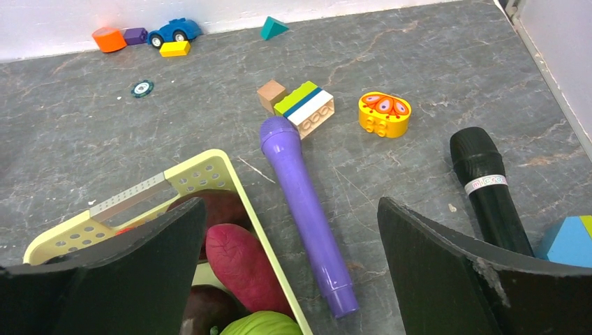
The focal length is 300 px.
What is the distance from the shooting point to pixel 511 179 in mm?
324

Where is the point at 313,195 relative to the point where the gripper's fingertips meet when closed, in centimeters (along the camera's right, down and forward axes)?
(2.1, 1.2, 17.0)

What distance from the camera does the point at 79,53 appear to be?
2.032 feet

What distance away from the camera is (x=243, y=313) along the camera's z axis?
27.9 cm

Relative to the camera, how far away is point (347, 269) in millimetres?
303

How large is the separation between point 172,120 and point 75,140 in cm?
16.5

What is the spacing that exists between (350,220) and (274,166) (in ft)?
0.346

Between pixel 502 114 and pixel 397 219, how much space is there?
1.107ft

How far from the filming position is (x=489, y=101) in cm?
38.2

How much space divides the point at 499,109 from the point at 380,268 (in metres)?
0.252

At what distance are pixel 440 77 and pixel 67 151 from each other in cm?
57.0

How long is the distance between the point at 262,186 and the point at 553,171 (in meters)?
0.322

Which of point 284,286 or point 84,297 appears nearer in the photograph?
point 84,297

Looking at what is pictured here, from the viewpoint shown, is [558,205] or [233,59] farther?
[233,59]

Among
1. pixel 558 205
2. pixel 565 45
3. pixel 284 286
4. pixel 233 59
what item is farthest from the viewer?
pixel 233 59

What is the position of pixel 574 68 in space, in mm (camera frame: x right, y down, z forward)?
(347, -124, 371)

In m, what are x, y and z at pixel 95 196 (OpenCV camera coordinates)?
(-0.273, 0.038, 0.410)

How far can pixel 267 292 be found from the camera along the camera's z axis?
0.852 ft

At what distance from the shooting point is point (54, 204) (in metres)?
0.415

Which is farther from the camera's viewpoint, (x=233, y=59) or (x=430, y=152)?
(x=233, y=59)

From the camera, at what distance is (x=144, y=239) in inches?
3.54

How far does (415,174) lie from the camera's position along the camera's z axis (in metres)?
0.346

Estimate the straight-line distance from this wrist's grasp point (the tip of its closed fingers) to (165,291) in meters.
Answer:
0.068

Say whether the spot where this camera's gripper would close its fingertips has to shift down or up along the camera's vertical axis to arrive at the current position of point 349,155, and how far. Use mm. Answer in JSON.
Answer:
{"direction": "up", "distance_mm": 32}

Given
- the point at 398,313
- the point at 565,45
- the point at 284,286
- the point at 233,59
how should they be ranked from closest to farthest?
the point at 284,286 < the point at 398,313 < the point at 565,45 < the point at 233,59

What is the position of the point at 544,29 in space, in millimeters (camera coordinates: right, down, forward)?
(353, -196, 422)

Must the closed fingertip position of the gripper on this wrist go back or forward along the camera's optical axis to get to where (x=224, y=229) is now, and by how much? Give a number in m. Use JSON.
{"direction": "forward", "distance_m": 0.108}
